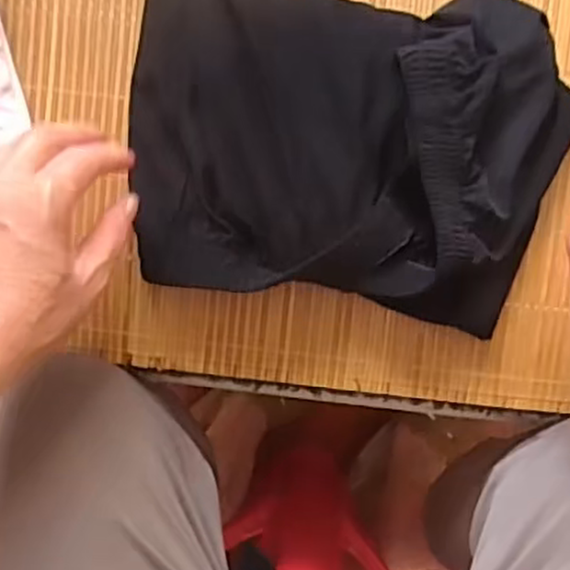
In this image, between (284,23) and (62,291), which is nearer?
(62,291)

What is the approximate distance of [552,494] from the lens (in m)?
0.446

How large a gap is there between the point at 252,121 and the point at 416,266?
5.19 inches

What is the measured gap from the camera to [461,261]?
436mm

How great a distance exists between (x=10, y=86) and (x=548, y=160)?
34.1 centimetres

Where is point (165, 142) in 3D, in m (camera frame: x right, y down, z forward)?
(-0.073, -0.085, 0.464)

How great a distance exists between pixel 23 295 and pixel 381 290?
0.210 metres

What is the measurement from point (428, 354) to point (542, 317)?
3.22 inches

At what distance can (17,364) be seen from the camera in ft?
1.164

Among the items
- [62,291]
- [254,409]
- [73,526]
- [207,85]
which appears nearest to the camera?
[62,291]

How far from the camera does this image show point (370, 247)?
0.453 meters

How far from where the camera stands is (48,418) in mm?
419

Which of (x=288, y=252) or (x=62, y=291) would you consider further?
(x=288, y=252)

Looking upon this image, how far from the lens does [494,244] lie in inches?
17.77

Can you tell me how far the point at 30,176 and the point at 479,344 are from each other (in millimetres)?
295

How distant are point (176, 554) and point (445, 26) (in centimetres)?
35.4

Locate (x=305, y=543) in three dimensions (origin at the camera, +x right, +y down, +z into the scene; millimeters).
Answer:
(20, 254, 695)

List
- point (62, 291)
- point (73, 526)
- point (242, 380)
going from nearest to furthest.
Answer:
1. point (62, 291)
2. point (73, 526)
3. point (242, 380)

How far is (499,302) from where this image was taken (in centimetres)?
47.9

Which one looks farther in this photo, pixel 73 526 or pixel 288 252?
pixel 288 252

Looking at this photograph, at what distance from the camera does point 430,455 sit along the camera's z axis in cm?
85.1

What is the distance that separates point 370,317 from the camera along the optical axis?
488mm

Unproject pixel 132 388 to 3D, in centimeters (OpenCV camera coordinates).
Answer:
(-9.6, 6.6, 46.5)
